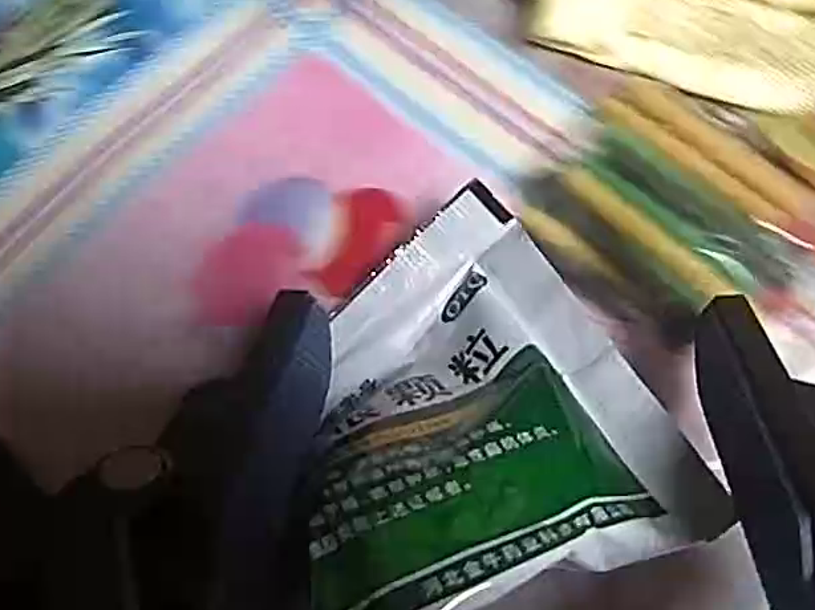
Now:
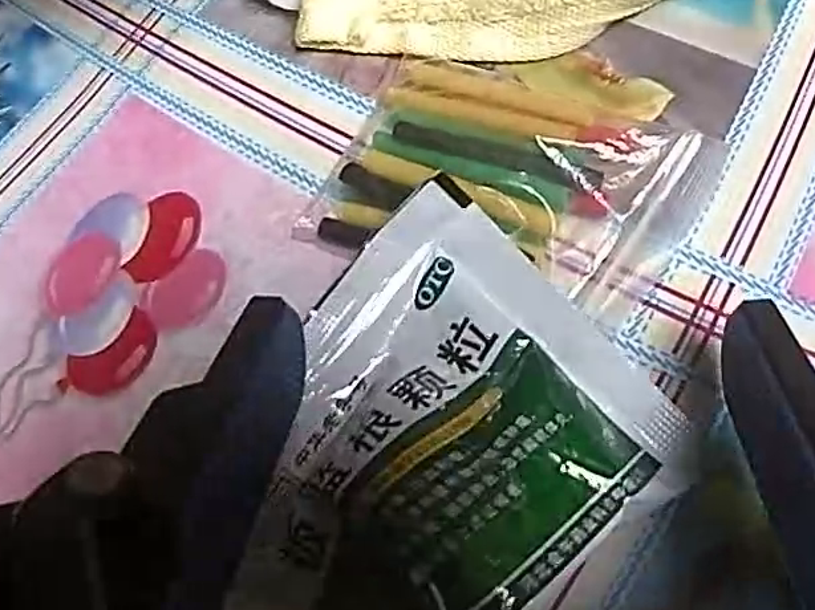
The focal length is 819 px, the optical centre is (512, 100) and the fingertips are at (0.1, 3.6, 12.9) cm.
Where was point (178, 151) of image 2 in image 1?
[378, 137]
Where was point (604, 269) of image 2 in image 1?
out of view
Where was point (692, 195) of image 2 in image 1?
out of view
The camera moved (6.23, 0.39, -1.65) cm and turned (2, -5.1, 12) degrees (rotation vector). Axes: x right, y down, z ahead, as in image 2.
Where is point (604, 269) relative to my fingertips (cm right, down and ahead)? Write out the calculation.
Same point in image 1: out of view, so can't triangulate
Depth ≈ 14.2 cm
Right of the camera = (x - centre x) * depth / focal length = (604 - 512) * 14.2 / 819 = 1.6 cm
Down from the camera = (y - centre y) * depth / focal length = (269 - 100) * 14.2 / 819 = 2.9 cm
From the fingertips = (right, down, depth) - fingertips = (1.6, 2.9, 14.2) - (0.1, 3.6, 12.9) = (1.5, -0.7, 1.3) cm
Would the fingertips close on that exact spot? maybe
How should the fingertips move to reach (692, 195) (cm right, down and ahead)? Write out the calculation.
Same point in image 1: out of view, so can't triangulate
Depth ≈ 15.0 cm
Right of the camera = (x - centre x) * depth / focal length = (692 - 512) * 15.0 / 819 = 3.3 cm
Down from the camera = (y - centre y) * depth / focal length = (195 - 100) * 15.0 / 819 = 1.7 cm
From the fingertips = (right, down, depth) - fingertips = (3.3, 1.7, 15.0) - (0.1, 3.6, 12.9) = (3.2, -1.9, 2.1) cm
Would the fingertips close on that exact spot? no
